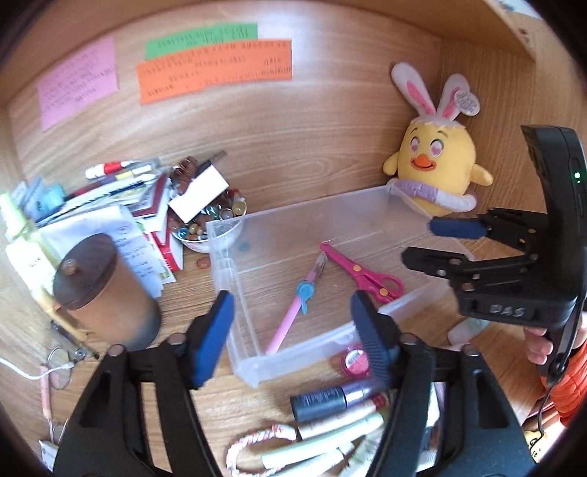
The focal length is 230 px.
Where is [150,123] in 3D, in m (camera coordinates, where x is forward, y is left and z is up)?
(0.229, 0.192, 0.153)

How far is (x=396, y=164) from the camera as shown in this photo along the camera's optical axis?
0.39 m

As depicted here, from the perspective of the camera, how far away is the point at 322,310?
24.0cm

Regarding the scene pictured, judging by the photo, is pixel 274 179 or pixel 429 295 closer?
pixel 429 295

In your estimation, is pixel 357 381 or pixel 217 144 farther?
pixel 217 144

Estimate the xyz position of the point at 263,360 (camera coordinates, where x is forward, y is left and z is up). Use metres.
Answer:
(0.132, 0.020, -0.081)

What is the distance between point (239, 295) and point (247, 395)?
0.384ft

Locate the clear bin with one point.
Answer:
(371, 198)

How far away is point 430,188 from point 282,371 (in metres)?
0.31

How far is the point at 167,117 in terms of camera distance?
0.773ft

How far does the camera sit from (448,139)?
269mm

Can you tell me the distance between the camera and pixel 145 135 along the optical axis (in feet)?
0.77

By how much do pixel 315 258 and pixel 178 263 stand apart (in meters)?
0.18

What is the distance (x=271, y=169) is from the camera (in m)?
0.34

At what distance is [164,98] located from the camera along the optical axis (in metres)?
0.22

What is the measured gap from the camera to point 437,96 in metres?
0.33

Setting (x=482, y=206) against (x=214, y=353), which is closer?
(x=214, y=353)

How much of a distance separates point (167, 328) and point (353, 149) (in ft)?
1.31
